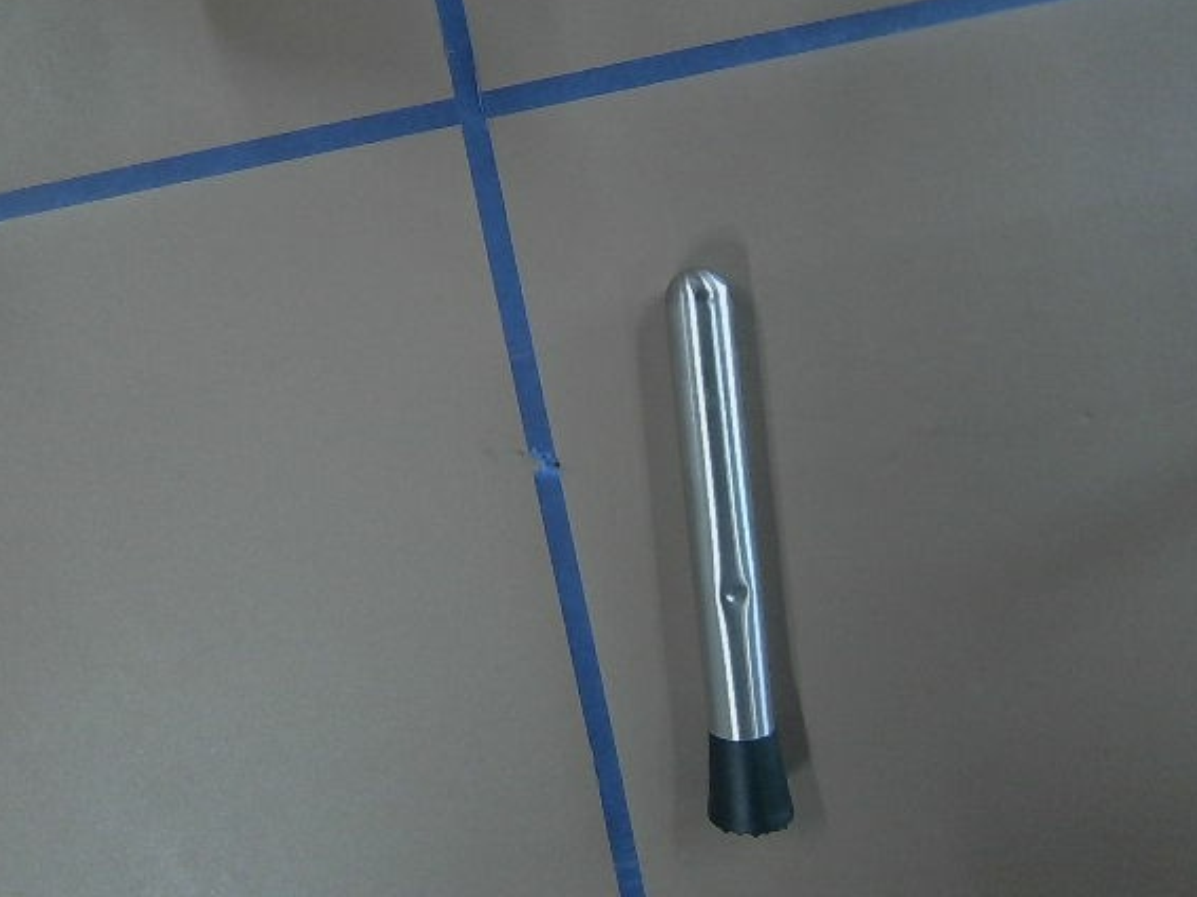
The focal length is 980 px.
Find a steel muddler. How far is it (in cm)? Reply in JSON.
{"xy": [727, 549], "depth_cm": 36.8}
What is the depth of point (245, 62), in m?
0.359
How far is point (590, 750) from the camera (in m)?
0.388
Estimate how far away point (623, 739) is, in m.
0.387
